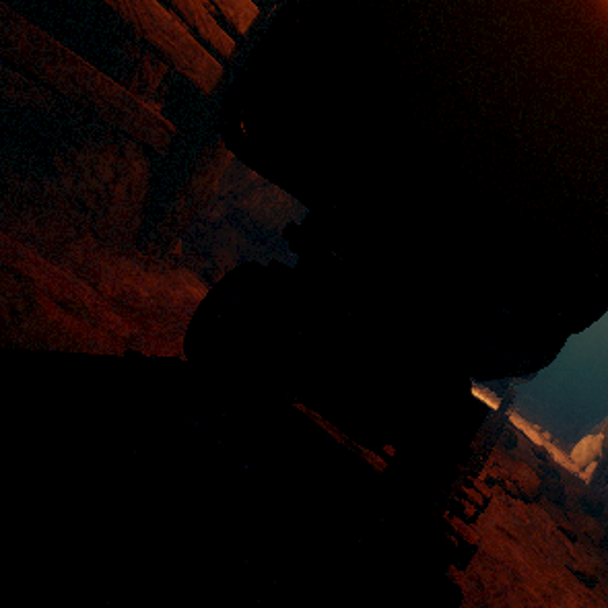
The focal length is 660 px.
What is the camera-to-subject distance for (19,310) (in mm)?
2504

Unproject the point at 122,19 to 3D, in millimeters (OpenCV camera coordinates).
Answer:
(-1045, -1629, 3548)

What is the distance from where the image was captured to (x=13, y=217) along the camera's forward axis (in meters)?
3.93

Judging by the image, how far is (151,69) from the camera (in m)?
4.06

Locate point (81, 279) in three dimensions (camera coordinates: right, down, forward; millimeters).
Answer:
(-1291, -178, 3900)

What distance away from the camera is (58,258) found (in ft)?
12.9

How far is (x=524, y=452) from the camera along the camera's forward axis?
348 inches

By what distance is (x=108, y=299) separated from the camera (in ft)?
13.0

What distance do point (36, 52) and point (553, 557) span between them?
4329 millimetres

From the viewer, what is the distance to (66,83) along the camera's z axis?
11.5 ft

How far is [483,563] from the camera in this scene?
357 cm

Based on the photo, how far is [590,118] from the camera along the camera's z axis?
1.36 meters

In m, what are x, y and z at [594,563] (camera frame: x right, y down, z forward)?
(2.01, 1.72, 4.94)
